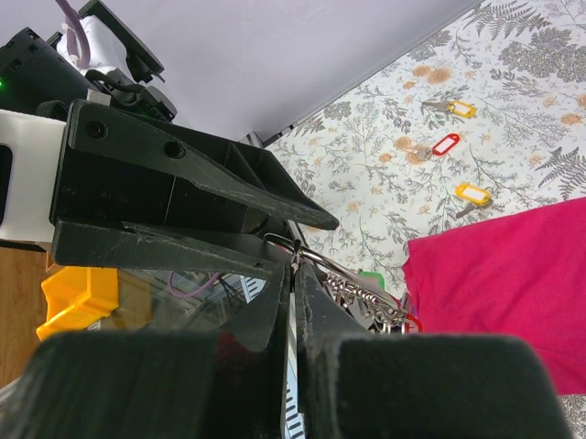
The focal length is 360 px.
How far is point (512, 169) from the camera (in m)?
0.503
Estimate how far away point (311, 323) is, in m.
0.083
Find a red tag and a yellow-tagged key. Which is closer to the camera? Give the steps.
Red tag: at (449, 142), depth ≈ 57.2 cm
Yellow-tagged key: at (467, 191), depth ≈ 51.5 cm
Depths: 51.5 < 57.2
Answer: yellow-tagged key
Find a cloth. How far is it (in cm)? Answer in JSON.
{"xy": [505, 274], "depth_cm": 42.2}
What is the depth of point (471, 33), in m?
0.670
